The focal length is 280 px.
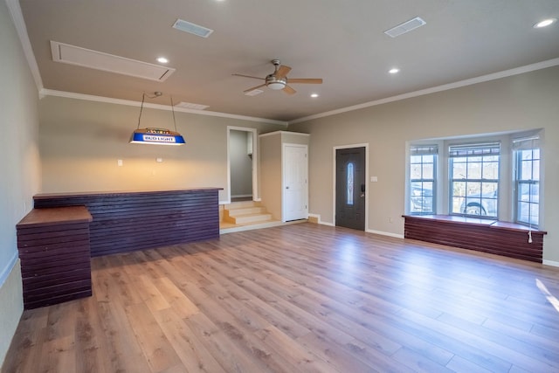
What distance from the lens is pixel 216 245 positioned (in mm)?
5418

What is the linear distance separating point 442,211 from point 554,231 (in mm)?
1970

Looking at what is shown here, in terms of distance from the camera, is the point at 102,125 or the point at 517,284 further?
the point at 102,125

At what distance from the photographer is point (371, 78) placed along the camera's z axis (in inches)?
185

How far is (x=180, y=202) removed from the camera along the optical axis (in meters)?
5.55

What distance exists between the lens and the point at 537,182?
444 centimetres

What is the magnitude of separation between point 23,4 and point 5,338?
2.89 m

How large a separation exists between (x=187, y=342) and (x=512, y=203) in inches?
226

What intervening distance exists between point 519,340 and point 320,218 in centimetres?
551

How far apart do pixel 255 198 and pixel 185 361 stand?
612 centimetres

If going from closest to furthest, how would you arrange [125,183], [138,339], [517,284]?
[138,339], [517,284], [125,183]

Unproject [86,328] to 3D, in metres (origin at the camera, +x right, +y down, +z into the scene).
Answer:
(-1.75, 1.28, 2.55)

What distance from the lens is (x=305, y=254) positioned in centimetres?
479

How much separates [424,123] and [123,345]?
5792 mm

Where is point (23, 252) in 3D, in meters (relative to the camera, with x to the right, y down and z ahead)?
(-2.62, 0.67, 2.89)

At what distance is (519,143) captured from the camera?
4.88m

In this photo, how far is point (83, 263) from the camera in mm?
3217

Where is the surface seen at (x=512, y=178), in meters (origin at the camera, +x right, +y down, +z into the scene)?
(4.20, -0.14, 5.10)

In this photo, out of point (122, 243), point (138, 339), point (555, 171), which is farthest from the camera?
point (122, 243)

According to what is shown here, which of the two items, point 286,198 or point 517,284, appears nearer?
point 517,284

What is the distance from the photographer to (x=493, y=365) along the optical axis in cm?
201

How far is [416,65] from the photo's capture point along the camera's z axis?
4.18 meters

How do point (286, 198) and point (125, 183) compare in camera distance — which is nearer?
point (125, 183)
